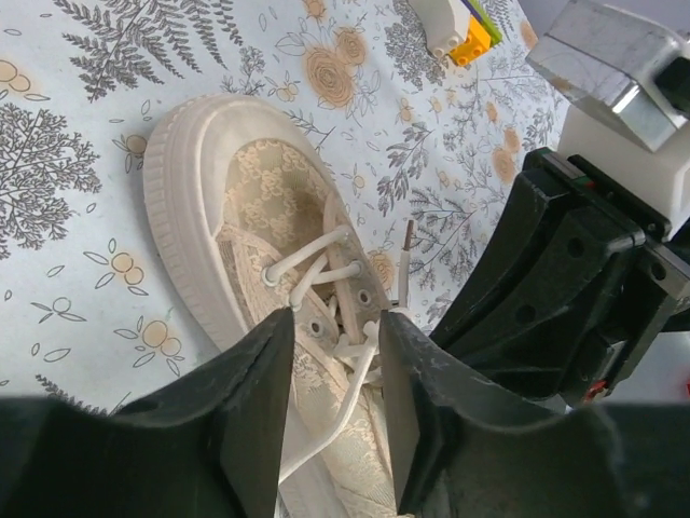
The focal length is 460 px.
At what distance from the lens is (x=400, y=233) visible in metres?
0.347

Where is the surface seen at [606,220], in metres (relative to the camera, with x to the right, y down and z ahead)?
(0.091, -0.013, 0.161)

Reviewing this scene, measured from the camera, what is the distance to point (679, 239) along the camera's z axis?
0.606 ft

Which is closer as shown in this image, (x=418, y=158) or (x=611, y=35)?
(x=611, y=35)

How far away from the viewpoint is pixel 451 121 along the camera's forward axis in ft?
1.383

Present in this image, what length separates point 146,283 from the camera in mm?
221

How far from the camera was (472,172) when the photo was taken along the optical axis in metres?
0.428

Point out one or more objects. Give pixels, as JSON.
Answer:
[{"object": "loose lace", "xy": [354, 393]}]

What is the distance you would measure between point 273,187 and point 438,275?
17.9 cm

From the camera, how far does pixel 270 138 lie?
0.221 meters

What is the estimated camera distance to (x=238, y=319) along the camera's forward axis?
203 millimetres

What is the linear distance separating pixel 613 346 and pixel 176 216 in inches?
7.50

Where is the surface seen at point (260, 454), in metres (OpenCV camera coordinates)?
(-0.017, 0.039, 0.092)

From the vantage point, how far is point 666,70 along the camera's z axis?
12.7 cm

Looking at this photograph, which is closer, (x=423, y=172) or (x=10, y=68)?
(x=10, y=68)

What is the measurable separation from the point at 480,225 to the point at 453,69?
0.152 metres

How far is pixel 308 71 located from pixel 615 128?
0.218m

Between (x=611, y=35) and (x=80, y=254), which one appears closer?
(x=611, y=35)
